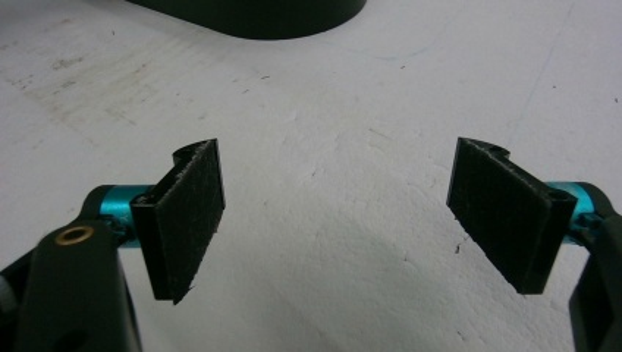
camera range to the point at (156, 104) (millimetres):
196
camera distance difference the point at (520, 77) vs the point at (540, 297) (millimetres):
83
lens-to-point at (94, 131) distance (millimetres):
184
